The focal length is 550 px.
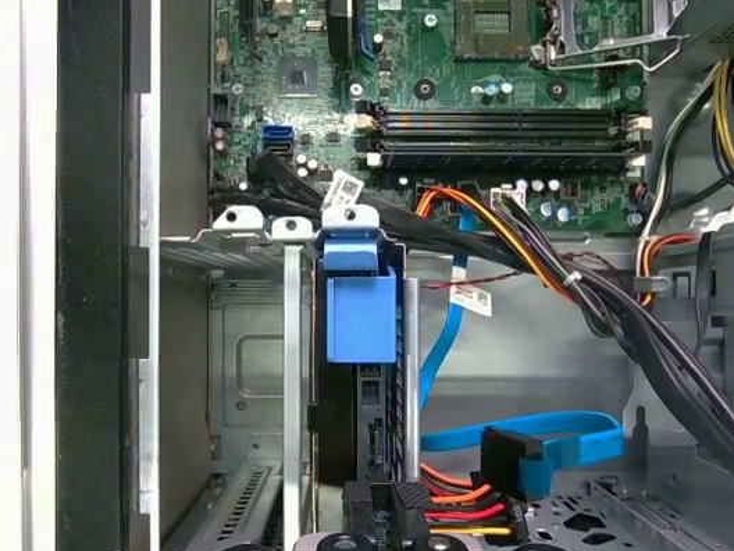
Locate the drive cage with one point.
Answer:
(246,249)

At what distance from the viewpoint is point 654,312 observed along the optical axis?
0.285 meters

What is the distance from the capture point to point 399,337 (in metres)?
0.181

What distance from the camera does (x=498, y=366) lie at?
33.0cm

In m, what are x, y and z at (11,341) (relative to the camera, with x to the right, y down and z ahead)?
(-0.214, 0.040, 0.320)

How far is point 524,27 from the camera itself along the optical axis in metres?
0.320

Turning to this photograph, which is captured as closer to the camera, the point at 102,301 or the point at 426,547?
the point at 426,547

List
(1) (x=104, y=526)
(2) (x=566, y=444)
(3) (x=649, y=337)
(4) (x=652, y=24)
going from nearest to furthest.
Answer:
1. (1) (x=104, y=526)
2. (2) (x=566, y=444)
3. (3) (x=649, y=337)
4. (4) (x=652, y=24)

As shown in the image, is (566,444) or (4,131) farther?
(4,131)

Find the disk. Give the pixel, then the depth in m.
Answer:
(359, 320), 0.168 m

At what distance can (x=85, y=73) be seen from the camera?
0.152m

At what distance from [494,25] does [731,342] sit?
222 mm

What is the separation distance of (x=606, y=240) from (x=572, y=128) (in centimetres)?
6.7

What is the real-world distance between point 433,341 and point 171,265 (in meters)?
0.158

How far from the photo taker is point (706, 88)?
0.313 metres

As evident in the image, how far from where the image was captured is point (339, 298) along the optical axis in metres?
0.168

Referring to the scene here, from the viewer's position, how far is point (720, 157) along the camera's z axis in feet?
0.979

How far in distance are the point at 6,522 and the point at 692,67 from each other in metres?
0.483

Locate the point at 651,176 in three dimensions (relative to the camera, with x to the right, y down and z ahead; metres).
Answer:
(0.164, -0.057, 0.324)
